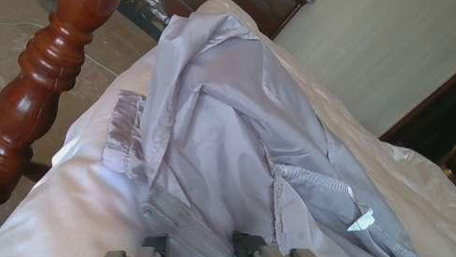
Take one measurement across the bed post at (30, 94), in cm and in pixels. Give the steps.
True size ~ 9.3 cm
Edges: (9, 83), (56, 108)
Size in the image = sqrt((56 - 9)**2 + (108 - 83)**2) = 53 px
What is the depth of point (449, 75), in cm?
340.1
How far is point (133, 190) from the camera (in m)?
0.23
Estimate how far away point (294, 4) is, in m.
2.86
